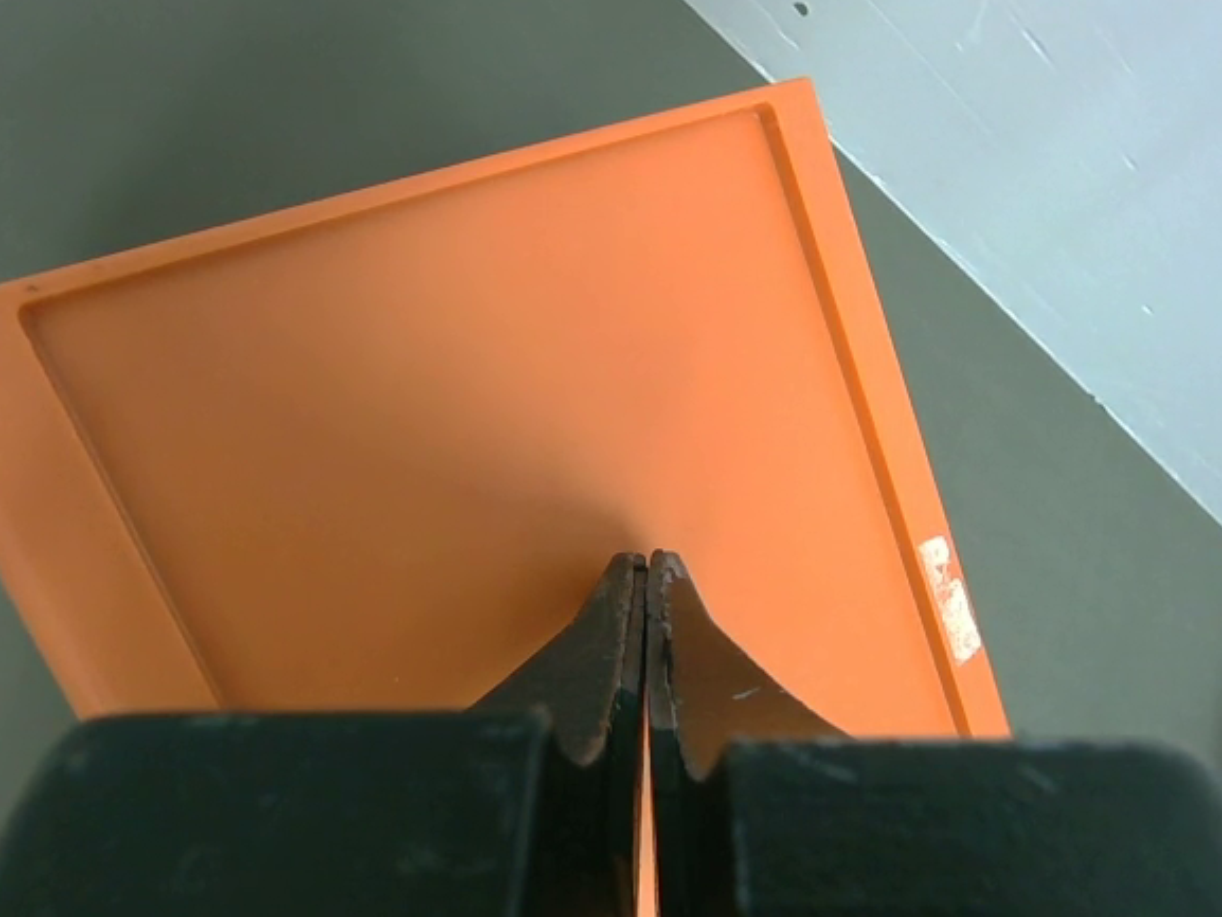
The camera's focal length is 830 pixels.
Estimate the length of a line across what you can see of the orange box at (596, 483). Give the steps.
Physical size ≈ 16.4 cm
Opposite edges: (30, 628), (910, 403)
Size in pixels = √((910 − 30)² + (628 − 403)²) = 908 px
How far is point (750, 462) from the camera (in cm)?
16.6
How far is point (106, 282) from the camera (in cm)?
11.5
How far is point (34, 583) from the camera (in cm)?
11.7
